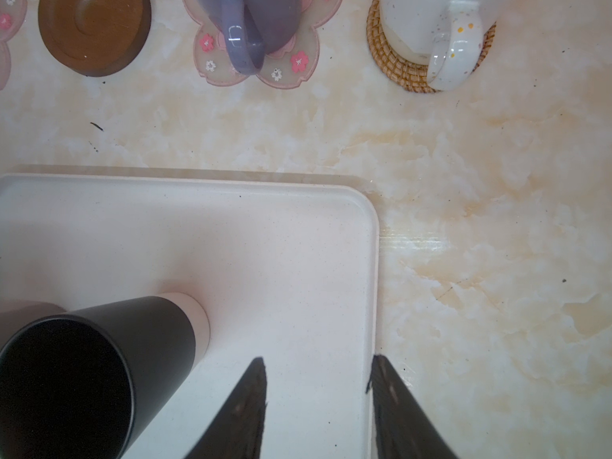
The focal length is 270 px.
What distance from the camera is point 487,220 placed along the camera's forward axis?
222 mm

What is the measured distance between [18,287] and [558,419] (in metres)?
0.499

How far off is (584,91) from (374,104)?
174 mm

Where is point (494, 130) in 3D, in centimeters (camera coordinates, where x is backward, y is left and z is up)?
(-22.2, -16.2, 7.9)

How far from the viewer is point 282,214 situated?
0.793ft

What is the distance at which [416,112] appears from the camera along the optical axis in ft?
0.756

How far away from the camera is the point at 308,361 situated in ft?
0.778

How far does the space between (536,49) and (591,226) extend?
5.77 inches

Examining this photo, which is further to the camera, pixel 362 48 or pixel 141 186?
pixel 141 186

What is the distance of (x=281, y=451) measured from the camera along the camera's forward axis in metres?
0.239

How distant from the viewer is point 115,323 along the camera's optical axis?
15.6 centimetres

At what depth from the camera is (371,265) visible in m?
0.230

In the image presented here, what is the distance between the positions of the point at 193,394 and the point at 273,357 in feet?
0.267

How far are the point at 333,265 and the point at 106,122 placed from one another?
257mm

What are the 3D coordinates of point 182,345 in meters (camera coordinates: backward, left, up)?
(-0.191, 0.086, -0.075)

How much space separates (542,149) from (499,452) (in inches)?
9.36

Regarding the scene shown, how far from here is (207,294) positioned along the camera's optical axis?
0.250m

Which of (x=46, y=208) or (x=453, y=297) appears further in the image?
(x=46, y=208)

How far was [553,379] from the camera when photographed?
214mm

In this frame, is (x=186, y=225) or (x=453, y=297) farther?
(x=186, y=225)

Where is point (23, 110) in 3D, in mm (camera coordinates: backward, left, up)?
(-279, 287, 113)
